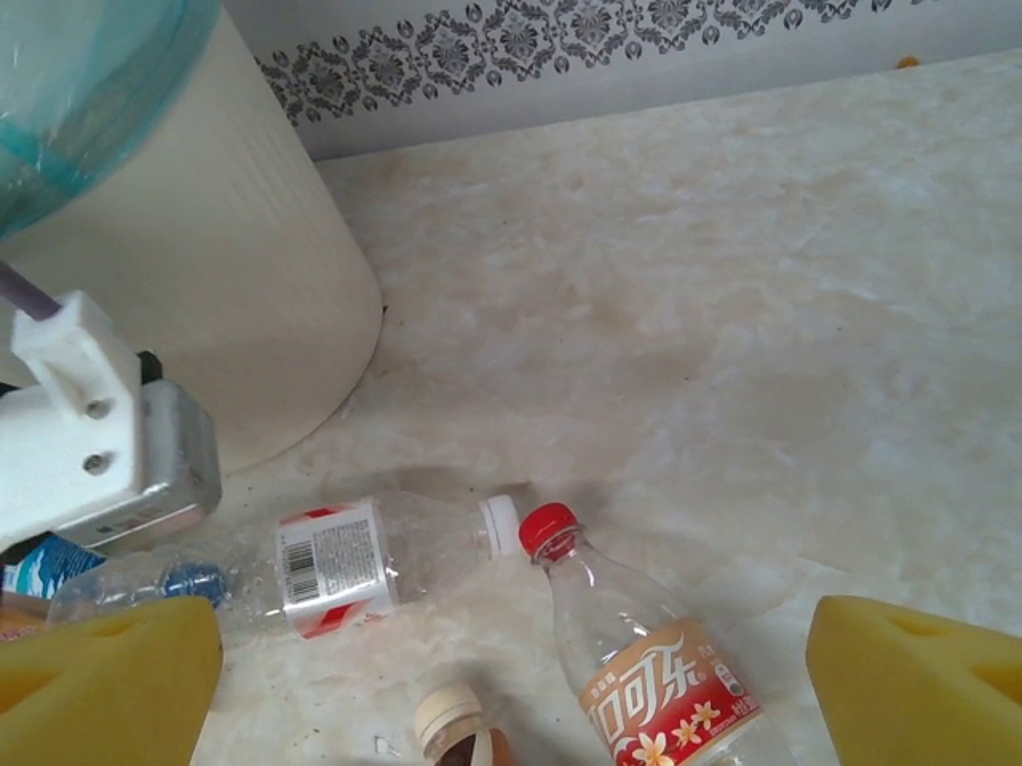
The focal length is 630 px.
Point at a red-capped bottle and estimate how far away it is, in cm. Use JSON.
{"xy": [639, 672], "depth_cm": 24.6}
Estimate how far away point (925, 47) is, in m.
0.475
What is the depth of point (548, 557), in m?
0.307
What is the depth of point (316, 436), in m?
0.434
